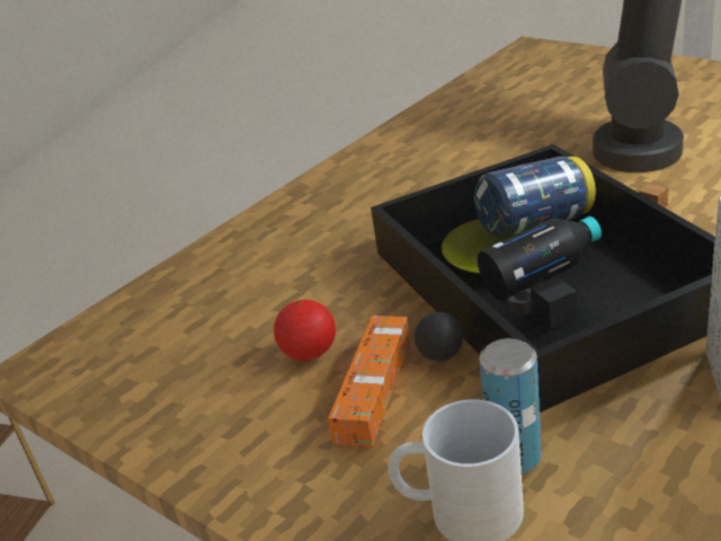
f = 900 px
Prompt: What's the range from the camera to the can at (515, 391), in mm? Answer in a sentence.
Response: The z-distance from the camera to the can at (515, 391) is 819 mm.

Prompt: What's the range from the camera to the box at (370, 382), in mm? Answer in a sentence.
Response: The z-distance from the camera to the box at (370, 382) is 974 mm.

Prompt: What's the range from the camera to point (347, 173), in mm? Answer in a sentence.
Response: The z-distance from the camera to point (347, 173) is 1496 mm.

Prompt: What's the range from the camera to point (255, 377), in mm? Answer in a sentence.
Response: The z-distance from the camera to point (255, 377) is 1073 mm.

Prompt: What's the range from the camera to point (157, 515), in mm? Answer in a sentence.
Response: The z-distance from the camera to point (157, 515) is 2075 mm.

Prompt: What's the range from the camera to point (542, 355), in mm? Answer in a sentence.
Response: The z-distance from the camera to point (542, 355) is 911 mm.

Prompt: Depth-wise, point (238, 232) or point (429, 302): which comes first? Answer in a sentence.
Response: Between point (238, 232) and point (429, 302), the one closer to the camera is point (429, 302).

Prompt: What's the depth to point (516, 150), in mm? Answer in a sentence.
Response: The distance from the camera to point (516, 150) is 1479 mm.

